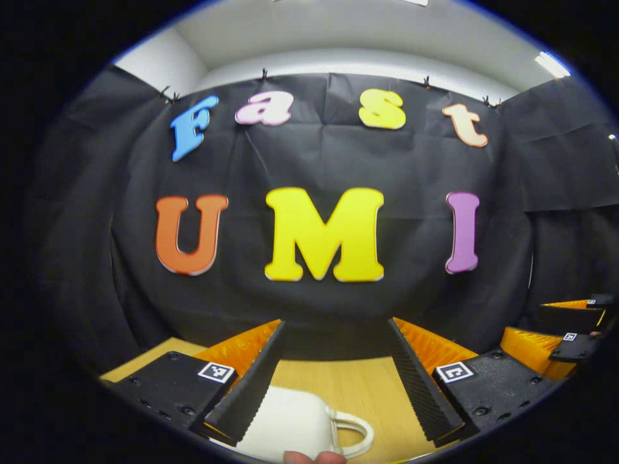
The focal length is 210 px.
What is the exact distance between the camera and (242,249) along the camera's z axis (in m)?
0.598

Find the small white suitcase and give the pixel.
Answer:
[291, 421]

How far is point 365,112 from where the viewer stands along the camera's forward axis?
62.9 centimetres

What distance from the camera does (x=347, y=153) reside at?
1.995 ft

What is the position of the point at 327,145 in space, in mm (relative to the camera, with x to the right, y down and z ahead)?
(48, -317, 616)

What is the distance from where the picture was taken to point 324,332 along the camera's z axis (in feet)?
1.832

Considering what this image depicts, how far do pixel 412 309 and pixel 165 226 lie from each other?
2.984ft

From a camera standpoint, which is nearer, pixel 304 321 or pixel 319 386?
pixel 319 386

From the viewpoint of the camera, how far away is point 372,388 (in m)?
0.381

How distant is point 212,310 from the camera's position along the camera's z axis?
0.583 metres

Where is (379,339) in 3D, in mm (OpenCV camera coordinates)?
(210, 390, 548)

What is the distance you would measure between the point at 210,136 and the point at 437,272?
38.96 inches

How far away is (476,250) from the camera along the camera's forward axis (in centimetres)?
54.5

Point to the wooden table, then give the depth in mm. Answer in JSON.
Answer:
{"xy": [343, 385], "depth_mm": 408}

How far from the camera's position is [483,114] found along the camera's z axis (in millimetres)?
560

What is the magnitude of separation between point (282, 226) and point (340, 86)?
2.274 ft

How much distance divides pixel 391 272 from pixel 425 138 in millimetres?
575

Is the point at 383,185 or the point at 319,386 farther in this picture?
the point at 383,185

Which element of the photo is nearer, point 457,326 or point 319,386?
point 319,386
